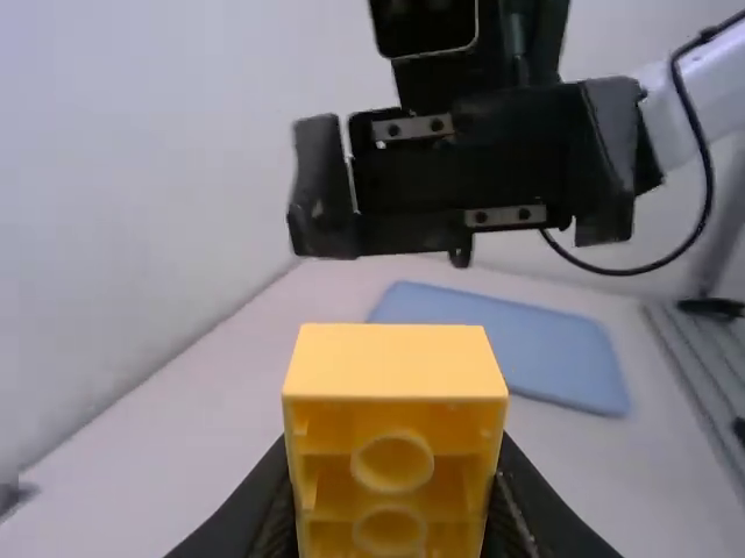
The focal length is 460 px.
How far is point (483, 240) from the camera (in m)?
0.98
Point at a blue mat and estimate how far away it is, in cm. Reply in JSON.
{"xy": [511, 343], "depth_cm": 71.5}
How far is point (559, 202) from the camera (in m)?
0.20
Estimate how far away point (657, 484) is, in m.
0.48
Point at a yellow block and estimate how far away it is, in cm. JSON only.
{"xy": [396, 360], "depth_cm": 6.5}
